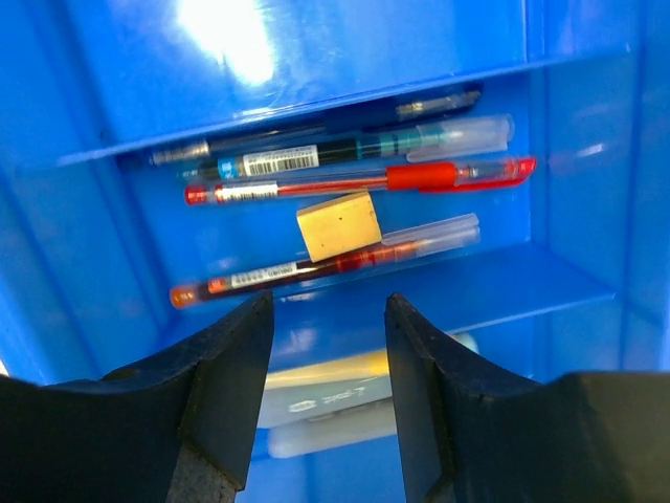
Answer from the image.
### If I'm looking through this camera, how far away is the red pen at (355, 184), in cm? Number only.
17.4

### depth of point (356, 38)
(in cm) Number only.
16.0

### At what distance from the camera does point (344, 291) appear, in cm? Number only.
18.8

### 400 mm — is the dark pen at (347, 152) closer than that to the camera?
yes

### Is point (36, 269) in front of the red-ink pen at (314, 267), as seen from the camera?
yes

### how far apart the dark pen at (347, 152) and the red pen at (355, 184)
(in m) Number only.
0.015

